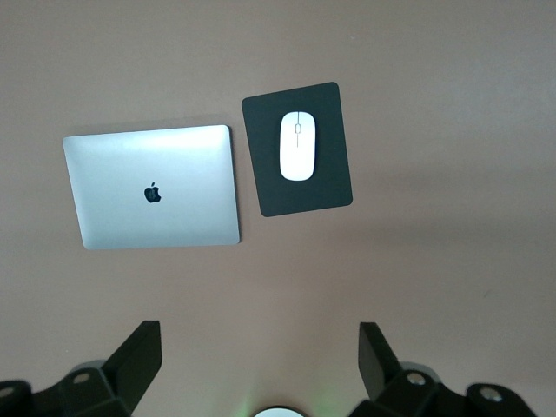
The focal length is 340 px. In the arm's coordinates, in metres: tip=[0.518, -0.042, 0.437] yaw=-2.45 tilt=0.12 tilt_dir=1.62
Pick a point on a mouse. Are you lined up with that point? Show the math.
Mouse: pixel (298, 132)
Going straight down, the gripper lands at: (293, 200)
Offset right in the picture ≈ 0.011 m
Offset up in the picture ≈ 0.117 m
Picture right, in the arm's axes = (cos(yaw), sin(yaw)) = (cos(-2.45), sin(-2.45)) = (-0.770, -0.638)
Picture up, in the arm's axes = (-sin(yaw), cos(yaw)) = (0.638, -0.770)
Move = offset right * picture right + offset up * picture up = 0.011 * (-0.770, -0.638) + 0.117 * (0.638, -0.770) = (0.066, -0.097) m
Goal = tip + move = (0.518, -0.042) + (0.066, -0.097) = (0.584, -0.139) m
Length of the move = sqrt(0.066^2 + (-0.097)^2) = 0.117 m
Lined up (within 0.02 m)? 0.117 >= 0.02, so no
